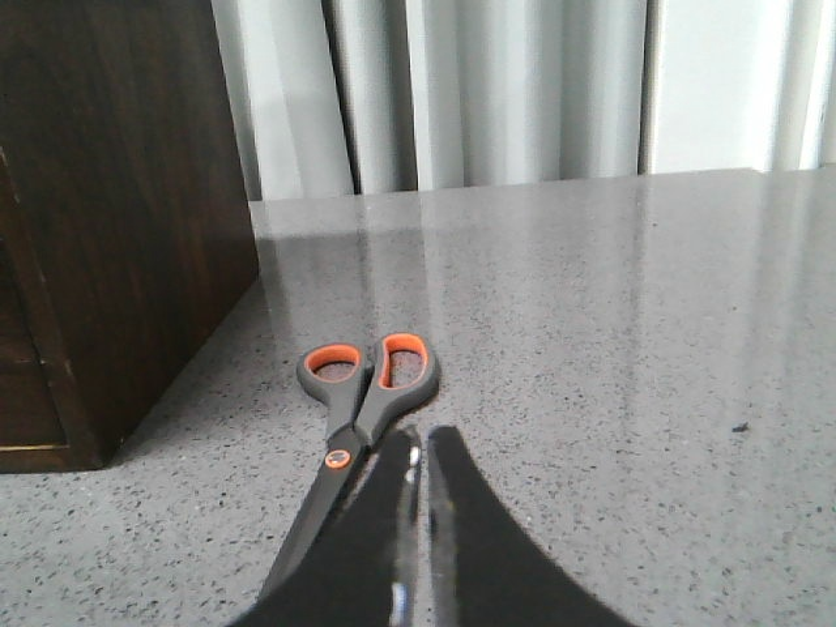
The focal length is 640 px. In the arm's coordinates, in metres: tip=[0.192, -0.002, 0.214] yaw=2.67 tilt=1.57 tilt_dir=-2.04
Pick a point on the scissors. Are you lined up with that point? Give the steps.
Scissors: at (363, 399)
Spot straight below the gripper: below the image
Error right in the image ≈ -0.038 m
Error up in the image ≈ 0.191 m
Image right, in the arm's axes = (cos(yaw), sin(yaw)) = (cos(2.67), sin(2.67)) = (-0.891, 0.454)
Image up, in the arm's axes = (-sin(yaw), cos(yaw)) = (-0.454, -0.891)
Move = error right × image right + error up × image up = -0.038 × (-0.891, 0.454) + 0.191 × (-0.454, -0.891) = (-0.053, -0.187) m
New position = tip + move = (0.192, -0.002) + (-0.053, -0.187) = (0.139, -0.189) m
Distance to move = √((-0.053)² + (-0.187)²) = 0.194 m
Lined up (within 0.02 m)? 0.194 ≥ 0.02, so no
